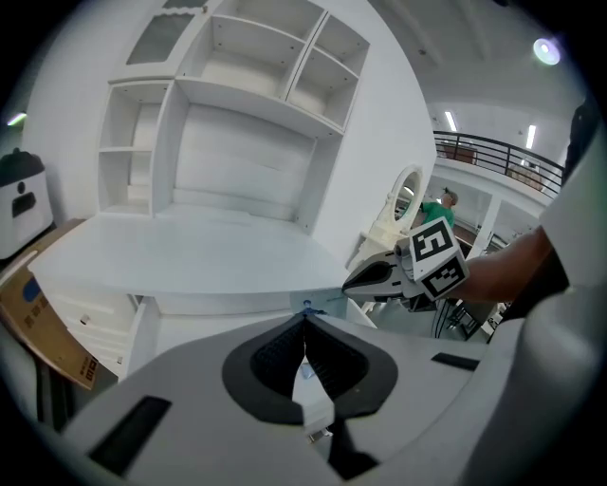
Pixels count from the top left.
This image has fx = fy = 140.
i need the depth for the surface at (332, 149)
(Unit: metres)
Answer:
0.614
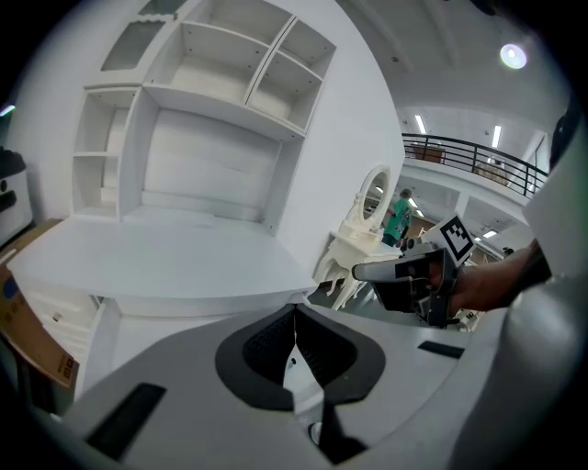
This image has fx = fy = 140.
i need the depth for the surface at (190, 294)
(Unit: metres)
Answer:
0.240
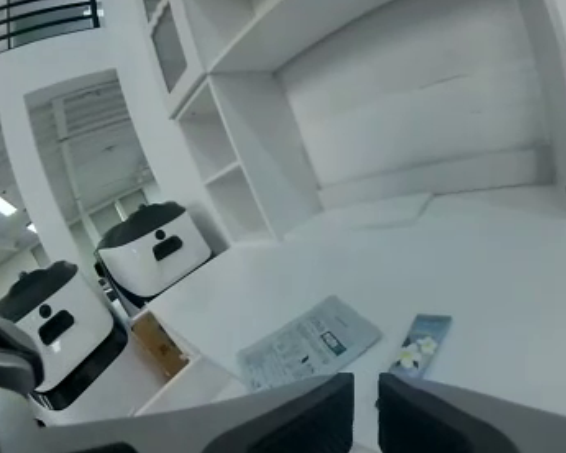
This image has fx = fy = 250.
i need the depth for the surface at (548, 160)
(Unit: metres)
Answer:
0.324
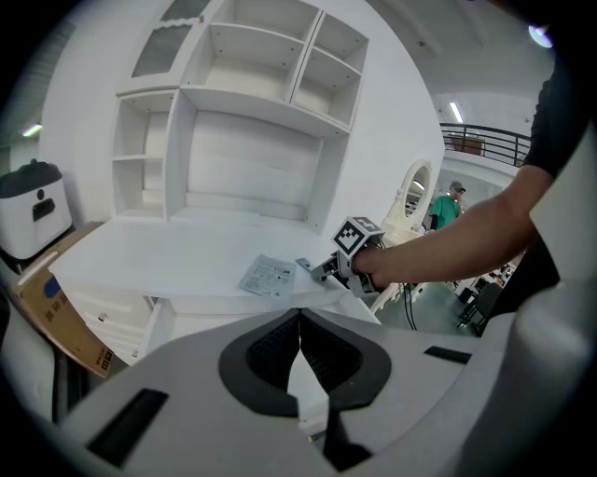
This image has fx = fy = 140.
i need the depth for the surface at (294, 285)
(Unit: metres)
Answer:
0.338
